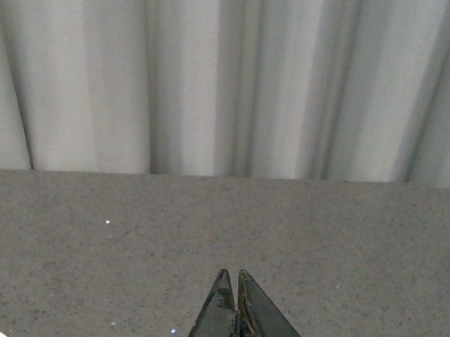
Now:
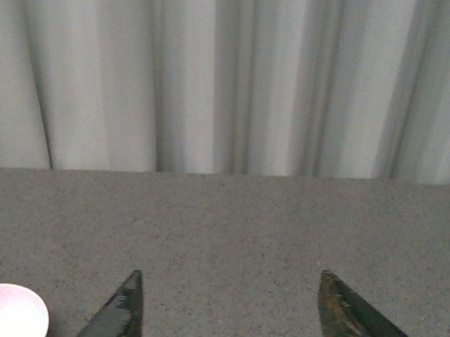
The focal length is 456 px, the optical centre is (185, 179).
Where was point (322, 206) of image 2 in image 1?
[338, 216]
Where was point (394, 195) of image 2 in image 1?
[416, 202]
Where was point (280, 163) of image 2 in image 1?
[289, 164]
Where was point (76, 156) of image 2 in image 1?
[60, 155]
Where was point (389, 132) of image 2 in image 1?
[410, 131]
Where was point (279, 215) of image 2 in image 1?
[290, 227]
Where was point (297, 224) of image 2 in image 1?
[311, 238]
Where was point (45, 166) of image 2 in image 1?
[24, 167]
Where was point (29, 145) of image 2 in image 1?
[6, 143]
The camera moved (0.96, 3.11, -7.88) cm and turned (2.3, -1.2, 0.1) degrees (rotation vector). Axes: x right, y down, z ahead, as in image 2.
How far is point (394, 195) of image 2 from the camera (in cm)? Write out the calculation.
In image 1: (416, 202)
Lens distortion: small
With the camera's turn undone = (416, 202) rotated by (-2.3, 1.2, -0.1) degrees = (429, 220)
Shift in x = 429 - 394 = 35 px
Pixels from centre = 429 - 185 = 244 px
Depth = (focal length × move right - pixels from centre × move ahead) / shift = (456 × 0.96 - 244 × (-7.88)) / 35 = (437.76 - (-1922.72)) / 35 = 2360.48 / 35 = 67.4 cm
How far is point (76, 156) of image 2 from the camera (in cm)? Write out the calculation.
In image 1: (60, 155)
Lens distortion: small
With the camera's turn undone = (60, 155) rotated by (-2.3, 1.2, -0.1) degrees = (70, 174)
Shift in y = 174 - 156 = 18 px
Pixels from centre = 174 - 179 = -5 px
Depth = (focal length × move down - pixels from centre × move ahead) / shift = (456 × 3.11 - (-5) × (-7.88)) / 18 = (1418.16 - 39.4) / 18 = 1378.76 / 18 = 76.6 cm
